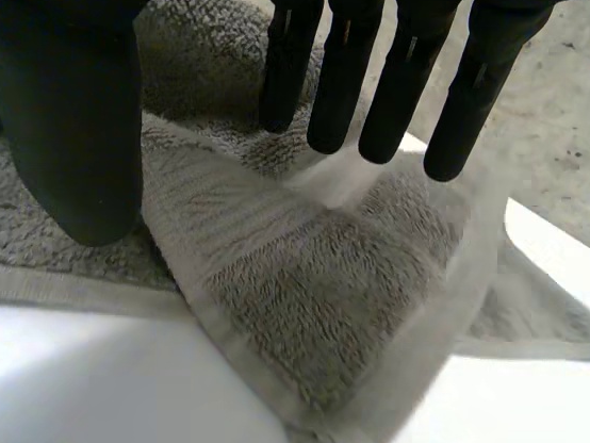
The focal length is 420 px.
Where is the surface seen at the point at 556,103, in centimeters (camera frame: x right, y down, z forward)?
(28.8, -13.0, 46.1)

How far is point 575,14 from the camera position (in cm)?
43.9

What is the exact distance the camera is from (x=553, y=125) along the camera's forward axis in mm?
467

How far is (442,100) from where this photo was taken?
1.738 ft

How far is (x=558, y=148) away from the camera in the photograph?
468mm

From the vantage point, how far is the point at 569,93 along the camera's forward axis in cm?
45.4

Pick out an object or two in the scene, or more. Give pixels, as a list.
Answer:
- towel (325, 288)

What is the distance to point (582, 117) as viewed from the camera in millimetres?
451

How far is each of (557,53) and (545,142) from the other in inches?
3.72

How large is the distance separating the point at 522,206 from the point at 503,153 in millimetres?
66

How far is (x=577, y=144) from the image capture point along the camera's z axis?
1.500 feet

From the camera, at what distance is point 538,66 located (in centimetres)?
46.5

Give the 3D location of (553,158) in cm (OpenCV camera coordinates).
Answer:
(29.0, -7.1, 47.2)
